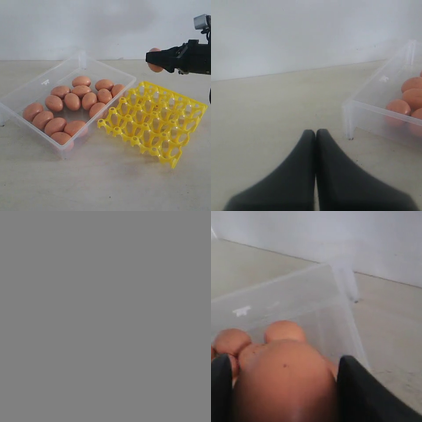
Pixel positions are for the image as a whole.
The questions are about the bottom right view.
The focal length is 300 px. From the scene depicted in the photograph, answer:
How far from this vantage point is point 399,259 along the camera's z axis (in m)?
0.42

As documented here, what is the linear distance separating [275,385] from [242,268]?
629 mm

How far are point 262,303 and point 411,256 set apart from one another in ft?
0.72

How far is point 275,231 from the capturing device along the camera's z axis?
0.63 m

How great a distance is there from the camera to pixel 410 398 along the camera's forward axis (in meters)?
0.30

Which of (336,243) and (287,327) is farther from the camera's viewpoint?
(336,243)

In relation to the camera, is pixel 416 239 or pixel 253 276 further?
pixel 253 276

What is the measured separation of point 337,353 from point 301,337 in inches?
1.89

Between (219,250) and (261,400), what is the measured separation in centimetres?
82.6

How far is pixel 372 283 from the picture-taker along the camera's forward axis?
46.9 cm

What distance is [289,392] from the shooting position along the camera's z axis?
92mm

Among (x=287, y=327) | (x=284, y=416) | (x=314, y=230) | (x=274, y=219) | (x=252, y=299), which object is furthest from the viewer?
(x=274, y=219)

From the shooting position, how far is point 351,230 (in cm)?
45.4

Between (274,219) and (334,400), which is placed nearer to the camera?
(334,400)

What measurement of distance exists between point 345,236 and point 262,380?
41.2 cm

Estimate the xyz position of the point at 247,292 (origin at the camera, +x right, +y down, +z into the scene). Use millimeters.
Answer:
(-101, -34, 429)

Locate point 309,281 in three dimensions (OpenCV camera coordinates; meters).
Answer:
(-0.010, -0.051, 0.431)

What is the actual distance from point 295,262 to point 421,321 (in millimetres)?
321

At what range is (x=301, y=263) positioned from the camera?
1.977 ft

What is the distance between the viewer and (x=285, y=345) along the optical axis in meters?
0.10

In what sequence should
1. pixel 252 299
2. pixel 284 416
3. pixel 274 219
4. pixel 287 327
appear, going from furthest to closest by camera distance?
pixel 274 219 > pixel 252 299 > pixel 287 327 > pixel 284 416

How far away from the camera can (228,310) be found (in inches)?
17.59

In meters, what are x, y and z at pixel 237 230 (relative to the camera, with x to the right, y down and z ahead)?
(-0.211, -0.232, 0.777)
